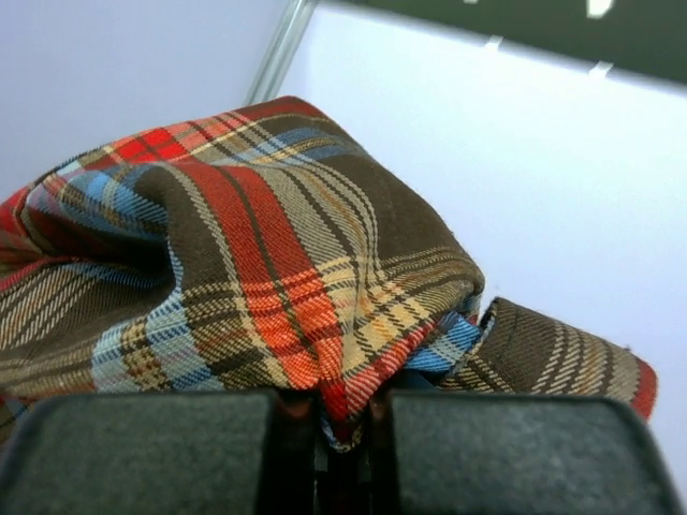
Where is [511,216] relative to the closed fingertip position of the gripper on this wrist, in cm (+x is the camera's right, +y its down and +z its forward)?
(20.3, -7.6, 36.7)

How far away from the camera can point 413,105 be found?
587 millimetres

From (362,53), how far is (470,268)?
0.61m

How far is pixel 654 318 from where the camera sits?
0.44 metres

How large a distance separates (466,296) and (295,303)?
0.164ft

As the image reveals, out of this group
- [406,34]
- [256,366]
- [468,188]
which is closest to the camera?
[256,366]

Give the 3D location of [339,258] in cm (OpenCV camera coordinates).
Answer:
(-0.2, -0.1, 8.8)

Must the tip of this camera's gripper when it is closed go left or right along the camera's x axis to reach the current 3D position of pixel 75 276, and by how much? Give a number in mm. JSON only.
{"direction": "left", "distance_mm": 70}

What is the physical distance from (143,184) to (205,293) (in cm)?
3.1

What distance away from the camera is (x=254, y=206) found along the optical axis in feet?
0.29

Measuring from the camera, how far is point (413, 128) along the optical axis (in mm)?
583

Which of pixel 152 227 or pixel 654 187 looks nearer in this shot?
pixel 152 227

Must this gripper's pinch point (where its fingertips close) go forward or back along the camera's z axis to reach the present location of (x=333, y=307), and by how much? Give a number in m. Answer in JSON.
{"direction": "back", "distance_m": 0.070}

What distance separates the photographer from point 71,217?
0.333ft

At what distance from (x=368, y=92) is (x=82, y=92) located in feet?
1.28

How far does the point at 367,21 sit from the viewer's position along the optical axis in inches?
25.02

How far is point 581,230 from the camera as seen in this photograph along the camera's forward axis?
0.48m

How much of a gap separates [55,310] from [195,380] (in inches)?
2.34

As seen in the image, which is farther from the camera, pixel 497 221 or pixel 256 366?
pixel 497 221

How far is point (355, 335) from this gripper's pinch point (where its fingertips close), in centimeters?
6.6

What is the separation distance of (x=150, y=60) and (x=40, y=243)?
1.913ft

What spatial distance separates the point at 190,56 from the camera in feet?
2.01

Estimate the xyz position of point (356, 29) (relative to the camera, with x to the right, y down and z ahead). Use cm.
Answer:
(1.4, -35.8, 64.1)

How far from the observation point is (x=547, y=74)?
517 mm

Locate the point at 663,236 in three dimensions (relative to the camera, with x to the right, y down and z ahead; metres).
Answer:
(0.340, -0.027, 0.446)

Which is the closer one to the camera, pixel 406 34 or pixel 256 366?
pixel 256 366

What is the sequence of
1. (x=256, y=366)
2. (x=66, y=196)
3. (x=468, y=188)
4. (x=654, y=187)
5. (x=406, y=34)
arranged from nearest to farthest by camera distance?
(x=256, y=366) → (x=66, y=196) → (x=654, y=187) → (x=468, y=188) → (x=406, y=34)
